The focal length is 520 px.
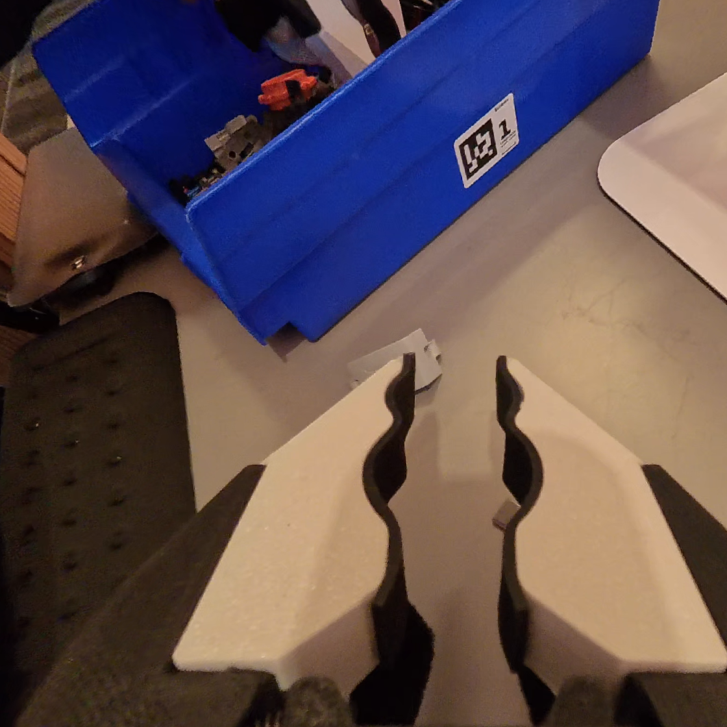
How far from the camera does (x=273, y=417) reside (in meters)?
0.275

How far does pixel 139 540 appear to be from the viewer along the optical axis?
0.802ft

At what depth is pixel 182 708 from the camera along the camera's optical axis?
5.9 cm

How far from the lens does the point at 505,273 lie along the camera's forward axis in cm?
26.5

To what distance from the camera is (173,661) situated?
0.211ft

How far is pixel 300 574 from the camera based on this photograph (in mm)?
73

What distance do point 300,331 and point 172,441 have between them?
0.276 ft

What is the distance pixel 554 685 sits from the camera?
65 millimetres

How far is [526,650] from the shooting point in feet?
0.222

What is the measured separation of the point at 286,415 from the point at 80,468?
0.332 feet

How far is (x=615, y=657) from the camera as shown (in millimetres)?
56

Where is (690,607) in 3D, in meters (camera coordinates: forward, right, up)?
(0.060, 0.043, -0.033)

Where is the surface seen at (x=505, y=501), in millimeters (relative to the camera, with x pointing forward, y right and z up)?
(203, 59, -58)

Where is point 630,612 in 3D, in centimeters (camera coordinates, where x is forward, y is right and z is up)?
(6.0, 3.5, -3.3)
